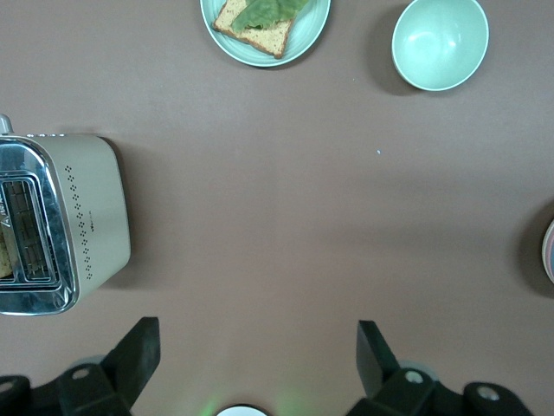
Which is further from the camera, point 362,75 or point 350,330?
point 350,330

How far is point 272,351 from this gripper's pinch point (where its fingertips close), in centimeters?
54.3

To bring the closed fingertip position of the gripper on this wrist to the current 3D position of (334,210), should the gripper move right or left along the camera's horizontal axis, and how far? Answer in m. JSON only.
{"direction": "right", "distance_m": 0.107}

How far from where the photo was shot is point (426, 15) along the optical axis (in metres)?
0.498

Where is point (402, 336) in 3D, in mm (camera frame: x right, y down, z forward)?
(236, 239, 639)

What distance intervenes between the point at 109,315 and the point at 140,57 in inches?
19.29

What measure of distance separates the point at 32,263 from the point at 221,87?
0.385 meters

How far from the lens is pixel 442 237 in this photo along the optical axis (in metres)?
0.592

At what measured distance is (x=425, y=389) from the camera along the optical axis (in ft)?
0.327

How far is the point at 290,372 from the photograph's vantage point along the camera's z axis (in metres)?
0.672

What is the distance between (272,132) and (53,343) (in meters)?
0.623

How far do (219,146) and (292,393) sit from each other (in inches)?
20.14

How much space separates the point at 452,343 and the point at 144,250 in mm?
612

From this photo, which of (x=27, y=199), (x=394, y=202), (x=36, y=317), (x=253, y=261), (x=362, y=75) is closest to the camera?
(x=27, y=199)

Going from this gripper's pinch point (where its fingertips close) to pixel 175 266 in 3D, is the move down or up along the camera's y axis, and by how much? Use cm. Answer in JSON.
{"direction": "down", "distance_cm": 4.1}

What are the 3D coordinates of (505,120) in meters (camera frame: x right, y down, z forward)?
(0.368, -0.150, 0.543)

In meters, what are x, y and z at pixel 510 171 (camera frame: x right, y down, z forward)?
(0.389, -0.068, 0.560)

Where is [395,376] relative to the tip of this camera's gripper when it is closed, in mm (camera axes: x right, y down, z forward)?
(48, -8, -55)

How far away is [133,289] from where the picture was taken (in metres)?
0.650

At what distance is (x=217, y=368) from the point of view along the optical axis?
68.0cm

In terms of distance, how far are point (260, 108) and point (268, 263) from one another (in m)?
0.275

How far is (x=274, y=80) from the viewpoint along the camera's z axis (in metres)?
0.549

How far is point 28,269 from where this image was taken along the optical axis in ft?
1.528

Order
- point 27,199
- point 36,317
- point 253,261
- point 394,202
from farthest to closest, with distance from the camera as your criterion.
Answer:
point 36,317
point 253,261
point 394,202
point 27,199

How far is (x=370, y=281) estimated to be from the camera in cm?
61.8

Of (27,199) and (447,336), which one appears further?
(447,336)

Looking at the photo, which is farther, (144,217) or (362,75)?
(144,217)
